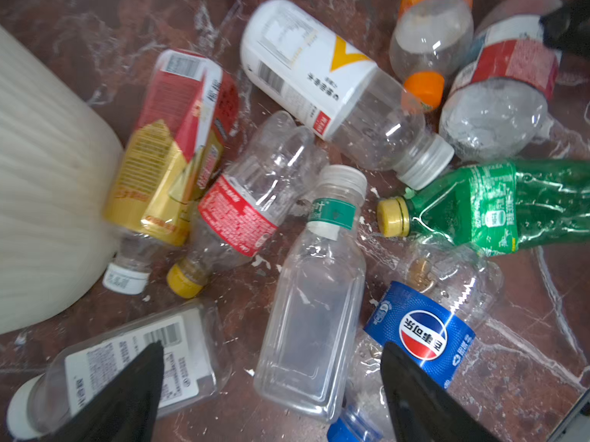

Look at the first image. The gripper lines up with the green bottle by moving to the right.
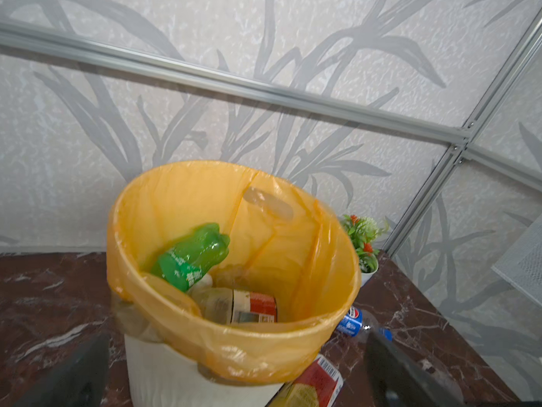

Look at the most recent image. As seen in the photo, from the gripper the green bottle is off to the left.
